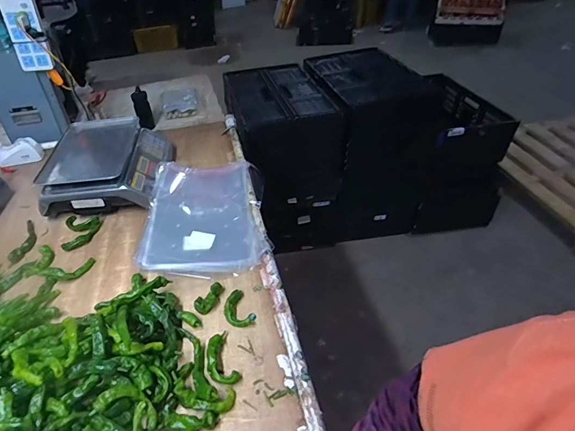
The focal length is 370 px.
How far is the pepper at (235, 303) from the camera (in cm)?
76.0
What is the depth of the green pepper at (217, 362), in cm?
68.1
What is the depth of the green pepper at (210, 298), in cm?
79.2
